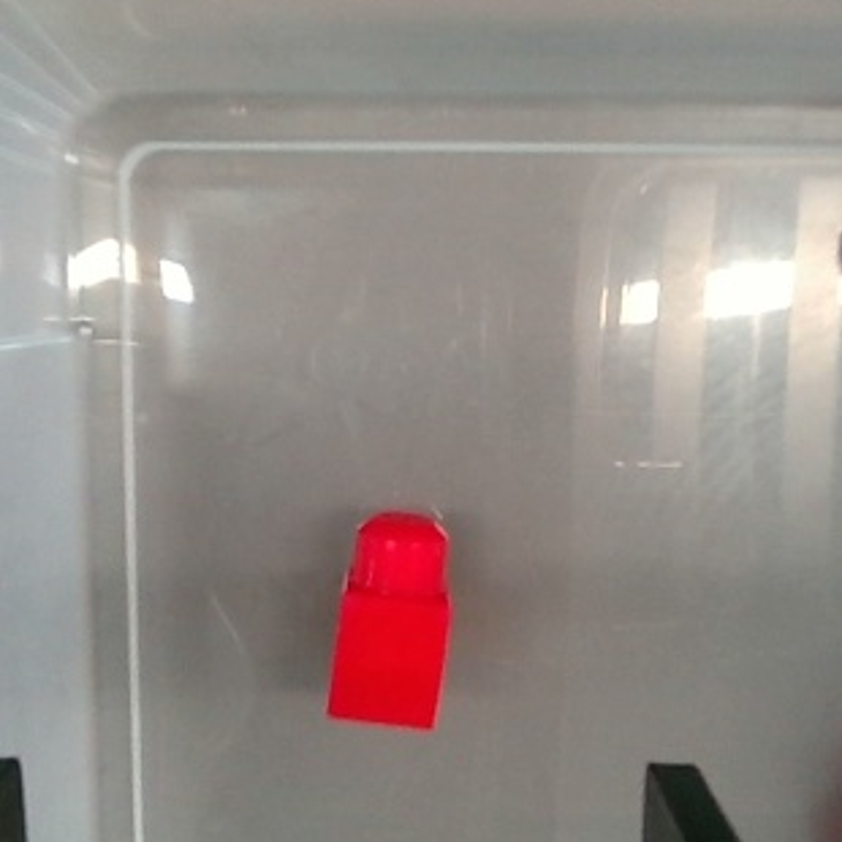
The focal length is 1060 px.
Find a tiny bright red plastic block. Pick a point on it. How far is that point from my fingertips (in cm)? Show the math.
Where the fingertips would meet: pixel (333, 825), depth ≈ 16.4 cm
Tiny bright red plastic block: pixel (392, 623), depth ≈ 29.6 cm
Forward = object depth - fingertip depth = 29.6 - 16.4 = 13.2 cm
Right of the fingertips ≈ 0.8 cm
Down from the fingertips ≈ -0.7 cm
Total distance = √(forward² + right² + down²) = √(13.2² + 0.8² + (-0.7)²) = 13.2 cm
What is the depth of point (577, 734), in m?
0.338
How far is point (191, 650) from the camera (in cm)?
33.5
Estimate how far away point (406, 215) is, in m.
0.321
